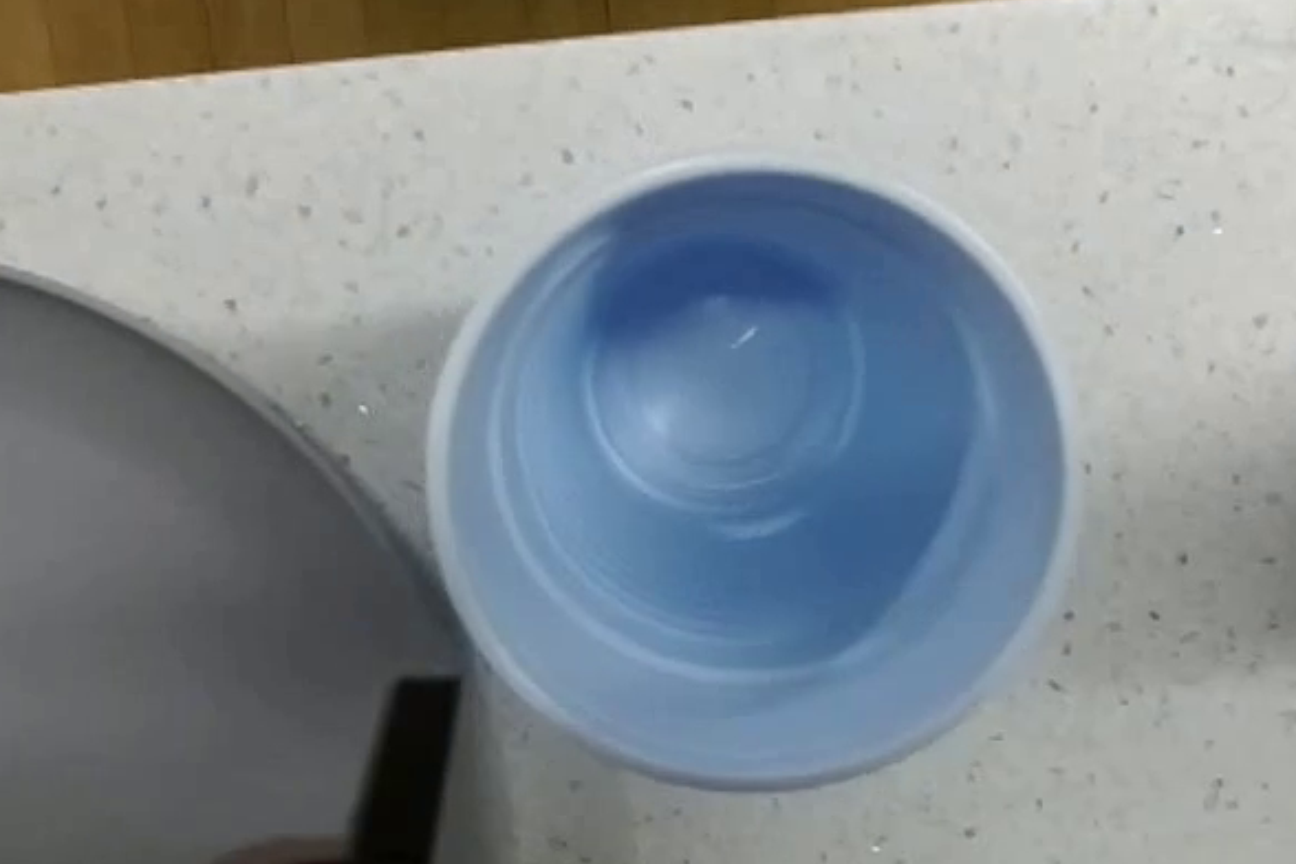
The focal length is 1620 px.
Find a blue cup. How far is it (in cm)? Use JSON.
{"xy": [754, 439], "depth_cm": 34.8}
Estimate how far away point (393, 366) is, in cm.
34.8
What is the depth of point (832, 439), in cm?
34.5
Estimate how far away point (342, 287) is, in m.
0.34
